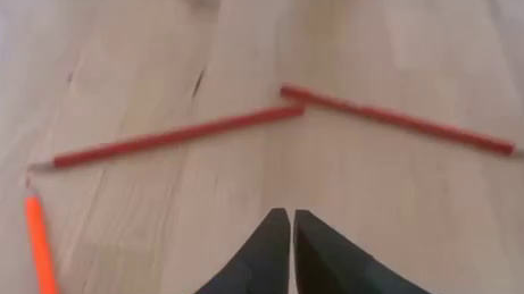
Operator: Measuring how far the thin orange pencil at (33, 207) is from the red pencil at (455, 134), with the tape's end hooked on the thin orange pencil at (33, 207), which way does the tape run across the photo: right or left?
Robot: right
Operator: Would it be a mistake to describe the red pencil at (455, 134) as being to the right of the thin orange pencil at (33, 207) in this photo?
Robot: no
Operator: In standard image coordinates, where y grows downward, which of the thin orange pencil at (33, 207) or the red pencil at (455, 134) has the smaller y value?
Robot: the red pencil
